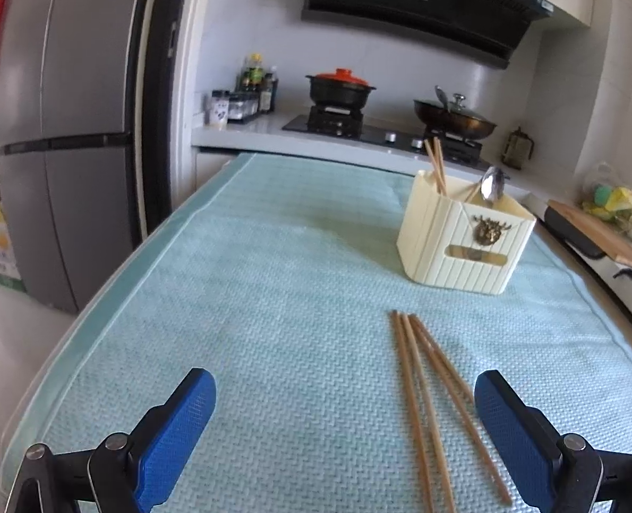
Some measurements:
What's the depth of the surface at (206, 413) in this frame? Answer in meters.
0.100 meters.

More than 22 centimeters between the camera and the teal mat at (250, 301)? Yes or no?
yes

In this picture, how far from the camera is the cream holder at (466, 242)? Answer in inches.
Somewhere near 15.0 inches.

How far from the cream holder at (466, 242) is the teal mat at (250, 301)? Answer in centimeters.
It's about 26.8 centimeters.

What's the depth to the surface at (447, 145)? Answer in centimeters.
The surface at (447, 145) sits about 103.1 centimeters away.

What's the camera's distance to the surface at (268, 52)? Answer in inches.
About 47.1 inches.

